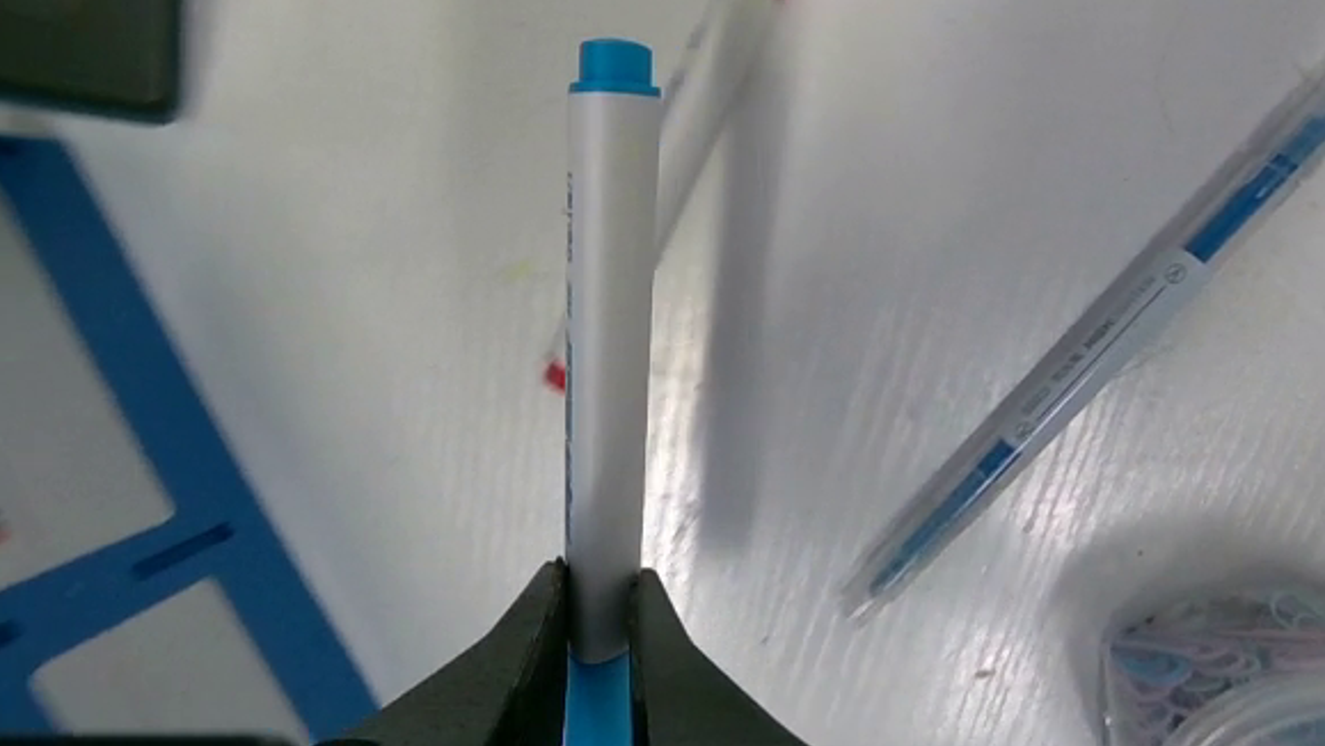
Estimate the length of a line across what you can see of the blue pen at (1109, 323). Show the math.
Physical span ~ 1.2 cm
Edges: (1092, 307), (1137, 349)
Apparent span = sqrt((1137 - 1092)**2 + (349 - 307)**2) = 62 px
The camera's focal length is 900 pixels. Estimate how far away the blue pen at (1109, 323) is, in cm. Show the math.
Depth = focal length * physical span / apparent span = 900 * 1.2 / 62 = 17.4 cm
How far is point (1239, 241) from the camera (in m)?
0.172
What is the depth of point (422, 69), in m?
0.201
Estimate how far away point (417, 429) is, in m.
0.224
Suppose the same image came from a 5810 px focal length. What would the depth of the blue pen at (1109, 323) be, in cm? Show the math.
Depth = focal length * physical span / apparent span = 5810 * 1.2 / 62 = 112.5 cm
